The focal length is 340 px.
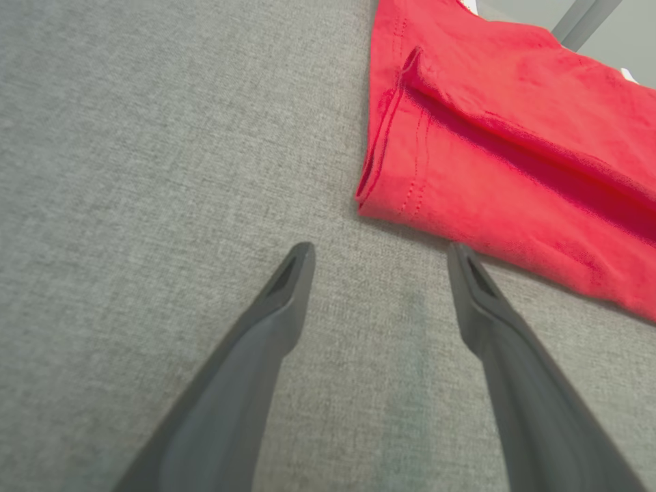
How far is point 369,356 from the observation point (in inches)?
4.16

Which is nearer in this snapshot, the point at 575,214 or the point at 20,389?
the point at 20,389

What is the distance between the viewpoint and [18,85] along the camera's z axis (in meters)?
0.119

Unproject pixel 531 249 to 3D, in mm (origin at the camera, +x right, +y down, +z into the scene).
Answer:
(80, 2, 122)

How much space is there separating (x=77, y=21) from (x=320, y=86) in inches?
3.90

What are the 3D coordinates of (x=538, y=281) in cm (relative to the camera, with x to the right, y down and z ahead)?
(8.8, 1.5, 13.0)

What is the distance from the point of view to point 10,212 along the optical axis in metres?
0.102

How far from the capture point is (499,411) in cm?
6.6

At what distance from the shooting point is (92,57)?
130 millimetres

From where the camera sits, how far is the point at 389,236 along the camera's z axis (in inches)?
4.86

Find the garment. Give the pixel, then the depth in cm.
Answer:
(549,158), 14.1 cm

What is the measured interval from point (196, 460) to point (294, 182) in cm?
9.0

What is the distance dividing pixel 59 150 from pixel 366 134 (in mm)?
107

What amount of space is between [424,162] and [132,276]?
0.103m

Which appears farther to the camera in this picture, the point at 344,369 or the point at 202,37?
the point at 202,37

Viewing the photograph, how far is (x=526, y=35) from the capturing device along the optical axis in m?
0.215

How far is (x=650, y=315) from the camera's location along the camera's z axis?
131mm

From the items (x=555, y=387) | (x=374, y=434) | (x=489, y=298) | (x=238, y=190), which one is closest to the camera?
(x=555, y=387)
